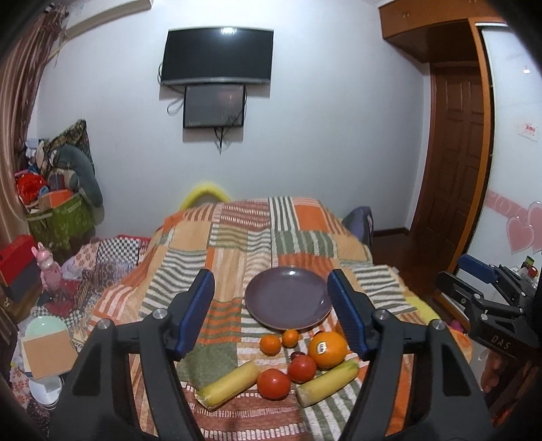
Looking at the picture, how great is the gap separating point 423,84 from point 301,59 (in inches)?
57.83

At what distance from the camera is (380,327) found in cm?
6.5

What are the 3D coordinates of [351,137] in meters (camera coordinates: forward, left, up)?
(1.511, -0.642, 0.658)

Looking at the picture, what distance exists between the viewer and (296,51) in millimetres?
1144

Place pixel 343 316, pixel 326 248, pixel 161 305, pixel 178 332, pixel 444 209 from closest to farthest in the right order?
pixel 178 332 → pixel 343 316 → pixel 161 305 → pixel 326 248 → pixel 444 209

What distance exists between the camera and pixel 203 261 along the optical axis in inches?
21.28

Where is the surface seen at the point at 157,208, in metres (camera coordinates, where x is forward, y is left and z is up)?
(1.363, 0.842, 0.077)

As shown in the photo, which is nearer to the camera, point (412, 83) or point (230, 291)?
point (230, 291)

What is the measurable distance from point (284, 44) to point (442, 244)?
7.392 feet

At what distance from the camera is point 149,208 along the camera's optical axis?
1.347m

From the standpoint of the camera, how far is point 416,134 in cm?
165.5

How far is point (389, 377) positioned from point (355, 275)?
20.49 inches

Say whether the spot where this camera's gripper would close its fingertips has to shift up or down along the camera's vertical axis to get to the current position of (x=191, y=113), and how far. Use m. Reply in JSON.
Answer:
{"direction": "up", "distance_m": 0.690}

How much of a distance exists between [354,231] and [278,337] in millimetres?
1399

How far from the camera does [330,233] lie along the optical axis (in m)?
0.726

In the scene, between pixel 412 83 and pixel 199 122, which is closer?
pixel 199 122

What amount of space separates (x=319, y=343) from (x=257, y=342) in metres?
0.115

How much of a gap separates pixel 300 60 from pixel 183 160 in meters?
1.106

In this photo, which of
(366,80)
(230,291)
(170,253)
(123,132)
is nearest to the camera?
(230,291)

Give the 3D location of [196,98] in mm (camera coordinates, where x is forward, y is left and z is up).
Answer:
(1083, 471, 748)

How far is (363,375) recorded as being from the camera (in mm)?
245

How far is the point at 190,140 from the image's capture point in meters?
1.253

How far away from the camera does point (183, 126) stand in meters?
1.152

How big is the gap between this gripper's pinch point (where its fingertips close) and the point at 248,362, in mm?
237

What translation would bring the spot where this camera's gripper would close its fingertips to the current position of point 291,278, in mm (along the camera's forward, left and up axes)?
(367, -48, -111)

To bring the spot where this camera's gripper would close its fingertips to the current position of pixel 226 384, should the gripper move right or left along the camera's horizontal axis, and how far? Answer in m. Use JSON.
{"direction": "left", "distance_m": 0.065}
